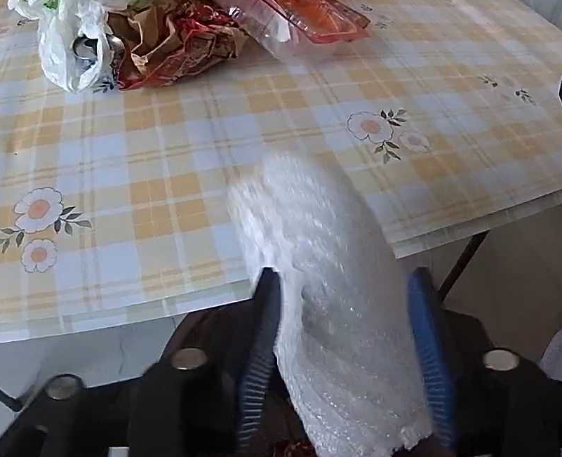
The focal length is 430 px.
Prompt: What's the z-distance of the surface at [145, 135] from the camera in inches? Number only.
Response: 12.6

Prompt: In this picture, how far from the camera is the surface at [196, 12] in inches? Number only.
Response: 13.7

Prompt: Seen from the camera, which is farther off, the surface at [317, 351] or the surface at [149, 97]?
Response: surface at [149, 97]

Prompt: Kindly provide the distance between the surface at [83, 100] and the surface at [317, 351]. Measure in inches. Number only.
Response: 12.2

